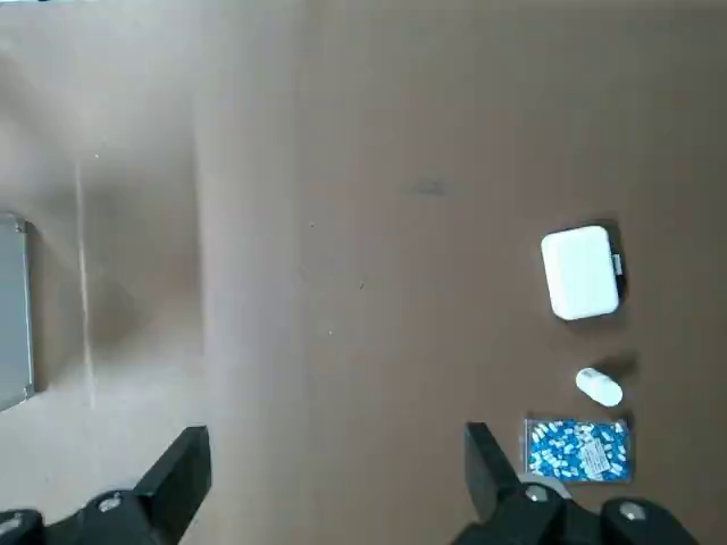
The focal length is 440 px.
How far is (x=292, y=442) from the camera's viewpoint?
23.19 inches

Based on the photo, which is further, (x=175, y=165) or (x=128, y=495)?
(x=175, y=165)

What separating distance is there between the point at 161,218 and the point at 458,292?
1.315 feet

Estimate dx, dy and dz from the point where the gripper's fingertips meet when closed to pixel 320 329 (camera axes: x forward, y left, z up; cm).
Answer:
(42.4, 4.9, -1.8)

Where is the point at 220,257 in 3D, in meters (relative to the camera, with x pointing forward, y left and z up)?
(0.578, 0.189, 0.023)

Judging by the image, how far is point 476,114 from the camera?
21.84 inches

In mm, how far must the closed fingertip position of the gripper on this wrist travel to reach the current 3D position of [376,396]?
440

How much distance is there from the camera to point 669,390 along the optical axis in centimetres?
56.8

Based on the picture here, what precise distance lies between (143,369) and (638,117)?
0.72 meters

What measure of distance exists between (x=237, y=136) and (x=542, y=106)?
0.39 meters

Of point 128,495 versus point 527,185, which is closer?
point 128,495

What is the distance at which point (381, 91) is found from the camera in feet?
1.83

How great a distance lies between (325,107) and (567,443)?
1.753 ft

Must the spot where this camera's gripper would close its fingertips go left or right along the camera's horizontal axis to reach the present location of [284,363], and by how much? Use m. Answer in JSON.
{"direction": "left", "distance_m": 0.098}

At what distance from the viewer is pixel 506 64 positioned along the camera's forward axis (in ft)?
1.80

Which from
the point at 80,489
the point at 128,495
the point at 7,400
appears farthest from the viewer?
the point at 80,489

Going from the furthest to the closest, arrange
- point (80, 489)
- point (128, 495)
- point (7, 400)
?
point (80, 489)
point (7, 400)
point (128, 495)

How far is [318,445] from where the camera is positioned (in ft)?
1.93

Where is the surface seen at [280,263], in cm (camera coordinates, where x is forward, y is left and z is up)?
(57.6, 11.1, 1.4)

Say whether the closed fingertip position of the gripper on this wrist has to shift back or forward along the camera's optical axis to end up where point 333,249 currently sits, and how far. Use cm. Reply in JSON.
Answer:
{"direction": "forward", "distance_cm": 41.6}

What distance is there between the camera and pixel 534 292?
1.858 ft

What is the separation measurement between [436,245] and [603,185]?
0.736ft

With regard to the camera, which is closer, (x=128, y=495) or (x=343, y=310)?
(x=128, y=495)

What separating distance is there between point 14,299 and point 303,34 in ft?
1.65

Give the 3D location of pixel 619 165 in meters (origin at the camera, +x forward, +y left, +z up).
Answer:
(0.552, -0.322, 0.138)

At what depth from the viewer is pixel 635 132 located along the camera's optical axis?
549 mm

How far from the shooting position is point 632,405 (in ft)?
1.87
